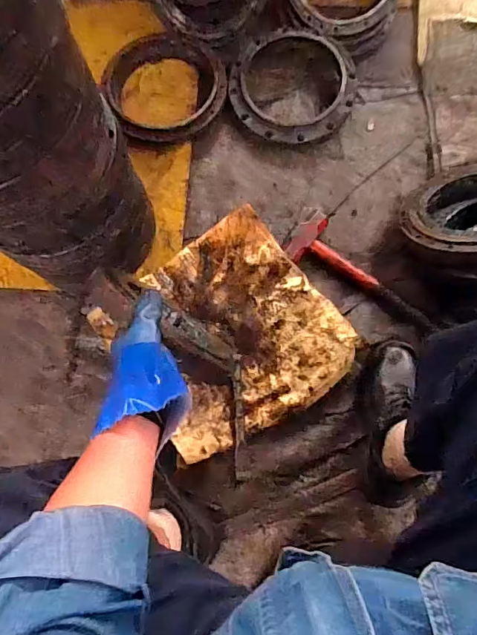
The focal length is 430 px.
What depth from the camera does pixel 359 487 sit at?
2.313 feet

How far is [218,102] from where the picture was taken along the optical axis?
2.664 feet

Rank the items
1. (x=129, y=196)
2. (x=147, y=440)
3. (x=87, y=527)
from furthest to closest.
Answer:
(x=129, y=196) > (x=147, y=440) > (x=87, y=527)

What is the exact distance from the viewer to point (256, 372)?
749 millimetres

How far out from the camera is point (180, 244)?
0.805 meters

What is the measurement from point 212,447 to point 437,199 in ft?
1.909

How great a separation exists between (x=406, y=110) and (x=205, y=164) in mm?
404

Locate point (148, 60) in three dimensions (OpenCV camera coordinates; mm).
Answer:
(-180, -512, 853)

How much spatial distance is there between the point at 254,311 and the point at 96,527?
0.483 meters

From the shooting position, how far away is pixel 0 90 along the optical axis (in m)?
0.356

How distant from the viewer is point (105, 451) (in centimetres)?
38.9

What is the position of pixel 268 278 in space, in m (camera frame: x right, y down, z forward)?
(0.051, -0.066, 0.726)

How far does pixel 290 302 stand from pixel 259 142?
32.4 cm

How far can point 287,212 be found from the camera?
81.4 cm

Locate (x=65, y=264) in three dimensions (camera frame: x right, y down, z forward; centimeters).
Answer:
(-25.9, -8.0, 64.3)

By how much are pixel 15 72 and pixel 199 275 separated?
1.478ft

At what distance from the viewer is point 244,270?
0.735 metres

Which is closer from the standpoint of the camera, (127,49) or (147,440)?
(147,440)

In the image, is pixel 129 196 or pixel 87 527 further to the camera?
pixel 129 196

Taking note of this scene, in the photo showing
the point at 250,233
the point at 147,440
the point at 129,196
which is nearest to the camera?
the point at 147,440

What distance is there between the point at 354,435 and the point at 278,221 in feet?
1.345

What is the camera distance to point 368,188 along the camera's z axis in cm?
80.4

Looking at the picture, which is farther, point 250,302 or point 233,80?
point 233,80
